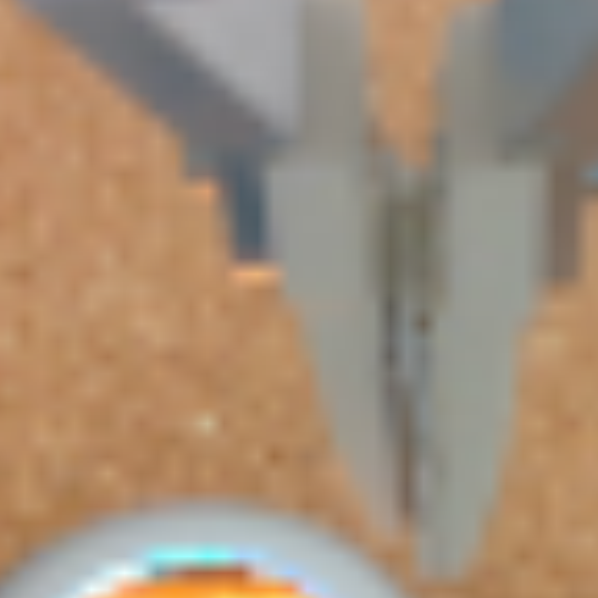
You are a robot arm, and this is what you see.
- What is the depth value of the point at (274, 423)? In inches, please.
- Somewhere near 11.6 in.
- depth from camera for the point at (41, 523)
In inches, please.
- Looks like 11.0 in.
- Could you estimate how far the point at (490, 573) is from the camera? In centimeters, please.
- About 27.5 cm.
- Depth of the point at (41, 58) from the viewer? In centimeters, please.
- It's 35.3 cm away.
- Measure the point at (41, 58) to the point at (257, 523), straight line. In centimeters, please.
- About 15.1 cm, straight-line.
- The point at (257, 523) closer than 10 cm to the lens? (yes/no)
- No
